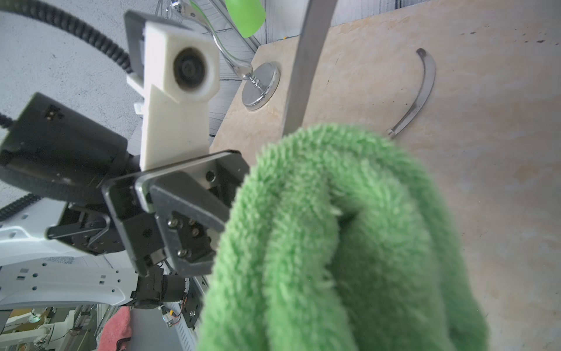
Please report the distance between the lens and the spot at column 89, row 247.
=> ~8.1 in
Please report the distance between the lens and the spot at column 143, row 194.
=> ~4.3 in
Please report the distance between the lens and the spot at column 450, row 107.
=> ~11.4 in
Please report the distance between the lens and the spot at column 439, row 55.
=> ~12.6 in
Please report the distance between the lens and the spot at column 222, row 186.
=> ~5.5 in
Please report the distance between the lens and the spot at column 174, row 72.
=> ~3.9 in
